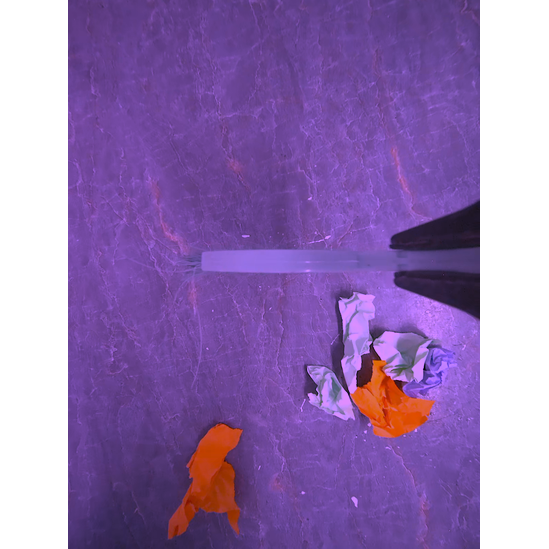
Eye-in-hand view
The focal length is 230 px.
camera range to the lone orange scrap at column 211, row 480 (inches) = 10.7
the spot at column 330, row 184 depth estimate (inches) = 10.1
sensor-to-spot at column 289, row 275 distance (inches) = 10.6
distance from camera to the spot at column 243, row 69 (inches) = 10.3
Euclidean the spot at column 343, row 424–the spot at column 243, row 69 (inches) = 16.9
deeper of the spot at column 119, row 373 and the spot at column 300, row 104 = spot at column 119, row 373
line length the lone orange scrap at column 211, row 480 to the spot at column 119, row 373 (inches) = 6.4
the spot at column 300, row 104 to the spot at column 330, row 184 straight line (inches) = 3.9
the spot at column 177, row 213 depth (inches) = 11.1
